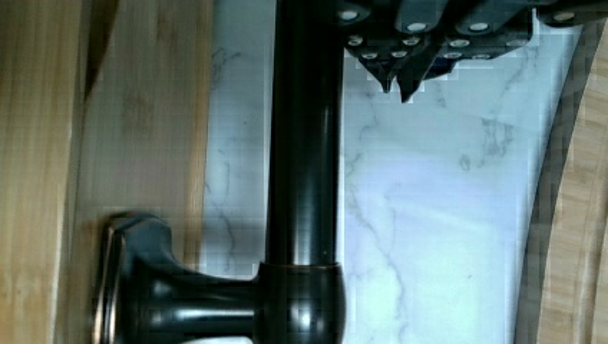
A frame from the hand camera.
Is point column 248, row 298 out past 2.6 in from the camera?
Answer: Yes.
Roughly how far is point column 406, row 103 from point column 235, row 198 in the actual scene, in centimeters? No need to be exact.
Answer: 9
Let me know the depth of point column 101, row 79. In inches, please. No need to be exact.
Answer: 4
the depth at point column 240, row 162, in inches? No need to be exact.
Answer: 8
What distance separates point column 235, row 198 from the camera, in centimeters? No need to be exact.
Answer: 21
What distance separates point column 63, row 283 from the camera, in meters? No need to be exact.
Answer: 0.08
